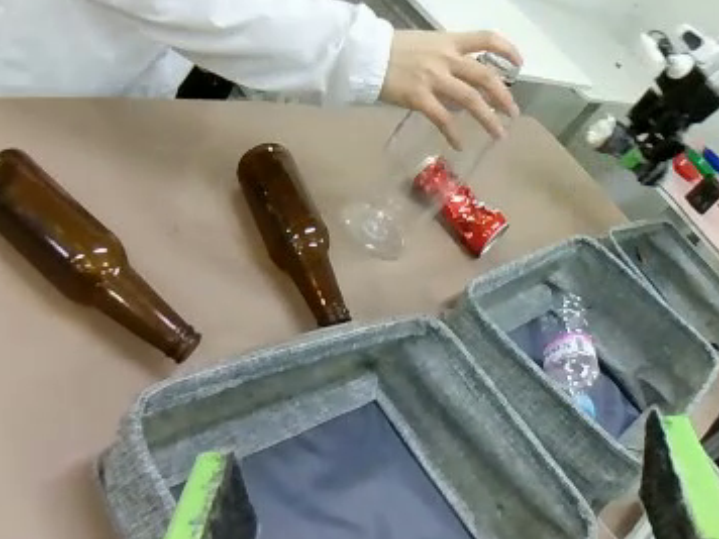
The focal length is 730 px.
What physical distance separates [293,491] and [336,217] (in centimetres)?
32.6

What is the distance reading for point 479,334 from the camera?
60.0cm

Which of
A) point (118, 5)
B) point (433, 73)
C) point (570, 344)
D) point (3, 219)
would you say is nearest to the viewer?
point (3, 219)

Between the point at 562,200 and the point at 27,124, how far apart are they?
0.778 m

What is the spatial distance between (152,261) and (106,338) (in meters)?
0.091

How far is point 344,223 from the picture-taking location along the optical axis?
0.735m

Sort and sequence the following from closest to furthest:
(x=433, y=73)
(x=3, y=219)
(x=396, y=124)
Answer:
1. (x=3, y=219)
2. (x=433, y=73)
3. (x=396, y=124)

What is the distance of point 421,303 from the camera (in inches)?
28.07

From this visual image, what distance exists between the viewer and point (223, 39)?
567mm

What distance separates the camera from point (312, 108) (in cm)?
85.9

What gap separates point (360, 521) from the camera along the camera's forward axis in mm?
492

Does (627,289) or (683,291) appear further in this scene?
(683,291)

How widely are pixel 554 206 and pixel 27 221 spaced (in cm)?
77.6

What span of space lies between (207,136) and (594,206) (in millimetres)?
676

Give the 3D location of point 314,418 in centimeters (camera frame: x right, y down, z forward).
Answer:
(-3.4, 10.9, 52.8)

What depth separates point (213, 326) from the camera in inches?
21.58

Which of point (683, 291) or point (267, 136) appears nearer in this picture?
point (267, 136)

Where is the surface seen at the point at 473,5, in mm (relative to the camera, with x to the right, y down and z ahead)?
(288, -684, 1792)

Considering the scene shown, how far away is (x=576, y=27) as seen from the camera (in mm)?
2889

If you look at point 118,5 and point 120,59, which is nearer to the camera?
point 118,5

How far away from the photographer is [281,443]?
1.639 ft

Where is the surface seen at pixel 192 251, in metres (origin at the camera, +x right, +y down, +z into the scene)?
(-0.136, -0.014, 0.588)

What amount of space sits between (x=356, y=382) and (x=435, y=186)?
334 millimetres
